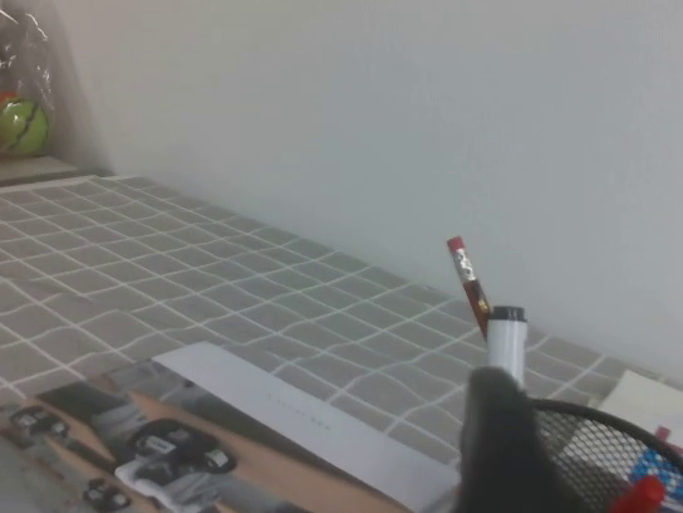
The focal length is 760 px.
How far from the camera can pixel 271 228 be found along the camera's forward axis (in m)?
0.849

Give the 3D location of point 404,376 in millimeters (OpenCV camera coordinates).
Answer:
(46, 87, 547)

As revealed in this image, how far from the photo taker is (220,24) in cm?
84.5

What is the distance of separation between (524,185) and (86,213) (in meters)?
0.466

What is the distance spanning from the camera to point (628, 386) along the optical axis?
1.760ft

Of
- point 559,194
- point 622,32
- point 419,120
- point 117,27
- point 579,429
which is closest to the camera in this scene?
point 579,429

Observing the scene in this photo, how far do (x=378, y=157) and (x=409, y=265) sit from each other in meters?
0.111

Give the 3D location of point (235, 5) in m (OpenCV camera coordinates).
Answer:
(-0.114, -0.268, 0.825)

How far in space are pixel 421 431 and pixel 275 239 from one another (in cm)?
38.1

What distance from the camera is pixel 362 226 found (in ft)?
2.555

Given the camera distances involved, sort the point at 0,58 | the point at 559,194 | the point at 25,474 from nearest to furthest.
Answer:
the point at 25,474
the point at 559,194
the point at 0,58

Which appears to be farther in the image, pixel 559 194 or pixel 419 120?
pixel 419 120

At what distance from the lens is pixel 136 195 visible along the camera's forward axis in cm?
90.7

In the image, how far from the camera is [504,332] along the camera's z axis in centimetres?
30.2

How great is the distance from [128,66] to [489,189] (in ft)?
1.717

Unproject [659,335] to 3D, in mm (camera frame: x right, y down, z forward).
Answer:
(253, 63, 610)

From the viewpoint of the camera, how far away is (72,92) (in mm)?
1056

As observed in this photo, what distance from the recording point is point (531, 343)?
637 millimetres

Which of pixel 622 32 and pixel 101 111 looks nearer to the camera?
pixel 622 32

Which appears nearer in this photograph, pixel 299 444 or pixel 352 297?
pixel 299 444

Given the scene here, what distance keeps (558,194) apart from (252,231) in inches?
13.17

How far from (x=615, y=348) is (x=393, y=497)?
0.329m

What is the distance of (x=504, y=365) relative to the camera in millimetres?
299
